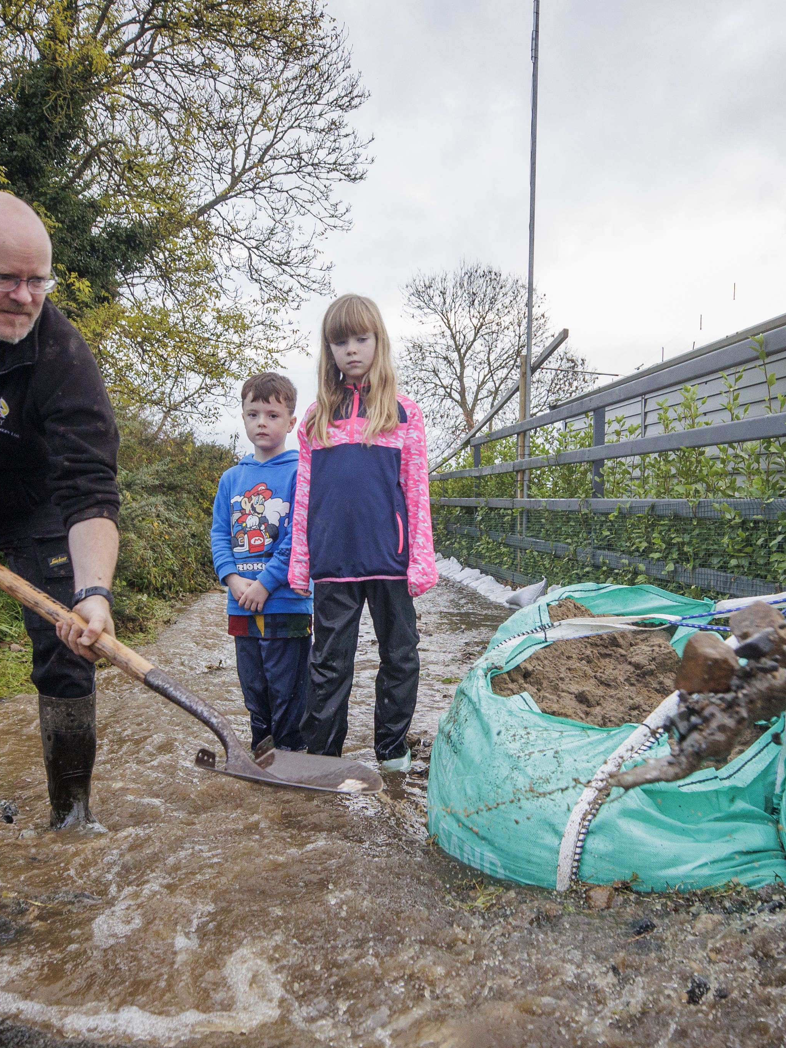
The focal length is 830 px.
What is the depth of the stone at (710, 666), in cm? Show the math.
Edges: (679, 665), (737, 665)
Real size ≈ 10.7 cm
Apparent size = 737 - 679 = 58 px
Distance from the camera = focal length * real size / apparent size = 830 * 10.7 / 58 = 153.1 cm
